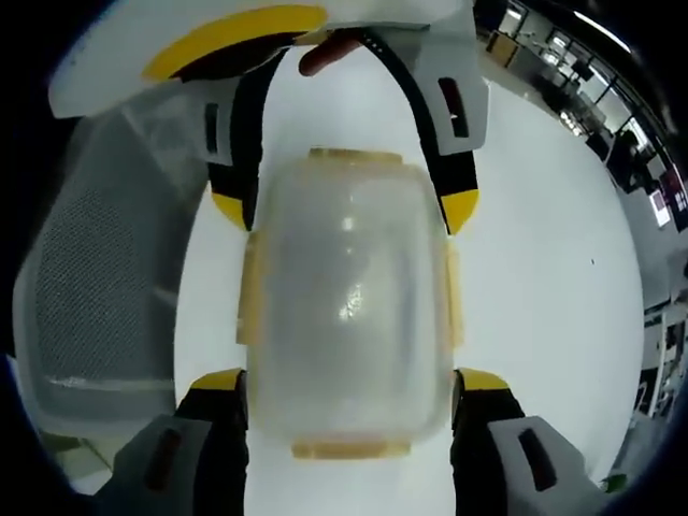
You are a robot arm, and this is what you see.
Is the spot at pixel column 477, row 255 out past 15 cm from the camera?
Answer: Yep.
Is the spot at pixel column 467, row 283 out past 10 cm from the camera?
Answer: Yep.
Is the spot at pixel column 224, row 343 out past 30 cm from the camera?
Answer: Nope.
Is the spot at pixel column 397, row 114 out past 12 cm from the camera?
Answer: Yep.
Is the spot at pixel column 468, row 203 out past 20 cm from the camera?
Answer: Nope.
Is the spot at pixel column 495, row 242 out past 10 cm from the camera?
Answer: Yep.
